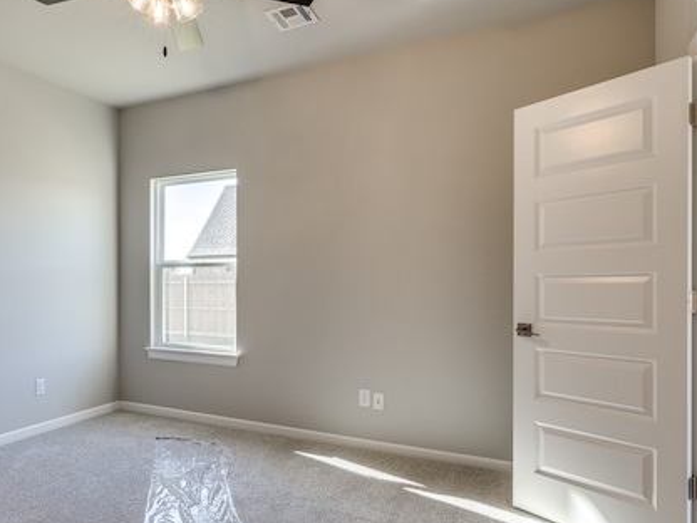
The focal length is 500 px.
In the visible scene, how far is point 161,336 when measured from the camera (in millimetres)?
4241

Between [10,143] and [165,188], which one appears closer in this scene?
[10,143]

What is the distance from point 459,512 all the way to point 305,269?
6.20 ft

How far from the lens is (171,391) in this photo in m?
4.08

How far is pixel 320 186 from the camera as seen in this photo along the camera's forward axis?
3.60m

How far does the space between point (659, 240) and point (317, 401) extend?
92.4 inches

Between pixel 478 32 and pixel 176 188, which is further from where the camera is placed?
pixel 176 188

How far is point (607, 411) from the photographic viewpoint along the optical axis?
2.23m

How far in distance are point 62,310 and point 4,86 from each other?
5.52 ft

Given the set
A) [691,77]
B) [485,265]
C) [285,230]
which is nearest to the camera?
[691,77]

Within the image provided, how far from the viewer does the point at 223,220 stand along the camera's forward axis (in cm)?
403

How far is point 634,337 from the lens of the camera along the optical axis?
2.17m

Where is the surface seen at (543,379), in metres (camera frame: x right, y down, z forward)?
(0.95, 0.58, 2.46)

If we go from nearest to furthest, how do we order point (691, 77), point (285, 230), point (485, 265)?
1. point (691, 77)
2. point (485, 265)
3. point (285, 230)

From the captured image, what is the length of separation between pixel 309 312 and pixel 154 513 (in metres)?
1.69

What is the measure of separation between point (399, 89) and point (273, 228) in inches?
51.3

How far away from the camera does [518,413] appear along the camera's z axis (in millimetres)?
2560

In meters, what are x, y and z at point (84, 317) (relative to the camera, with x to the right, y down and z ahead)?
(-2.23, 0.48, 4.02)

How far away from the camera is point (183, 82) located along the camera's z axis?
12.7 feet

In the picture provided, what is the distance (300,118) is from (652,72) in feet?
7.23

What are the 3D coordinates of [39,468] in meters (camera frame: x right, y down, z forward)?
(-1.93, 1.29, 2.89)

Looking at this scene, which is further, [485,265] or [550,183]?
[485,265]

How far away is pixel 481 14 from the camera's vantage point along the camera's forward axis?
303 cm
